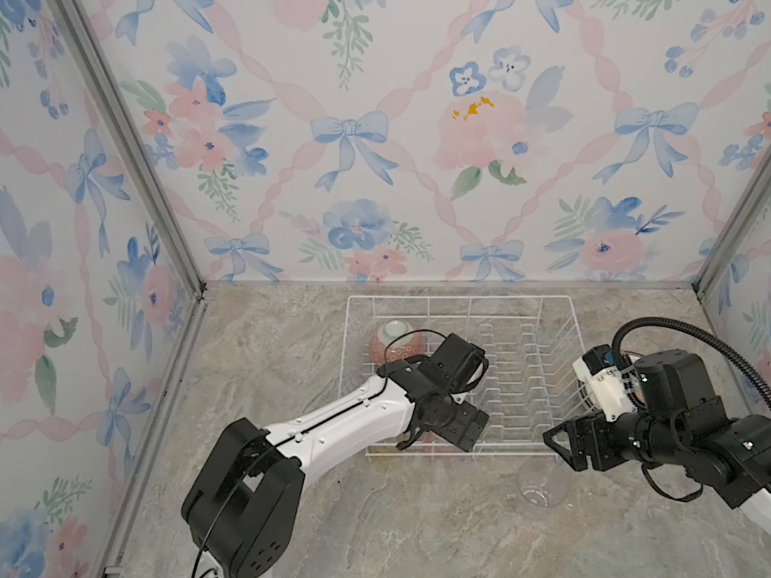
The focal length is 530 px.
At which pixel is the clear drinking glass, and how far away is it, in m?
(546, 483), 0.894 m
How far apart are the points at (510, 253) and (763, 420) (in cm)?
75.5
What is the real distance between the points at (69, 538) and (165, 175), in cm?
66.5
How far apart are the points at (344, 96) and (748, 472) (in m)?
0.828
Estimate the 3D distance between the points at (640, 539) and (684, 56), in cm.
80.1
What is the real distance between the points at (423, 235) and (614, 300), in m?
0.461
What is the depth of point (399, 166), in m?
1.040
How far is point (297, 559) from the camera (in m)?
0.847
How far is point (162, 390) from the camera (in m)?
1.104
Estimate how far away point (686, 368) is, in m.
0.545
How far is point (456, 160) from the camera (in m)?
1.026
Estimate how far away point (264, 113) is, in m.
0.955
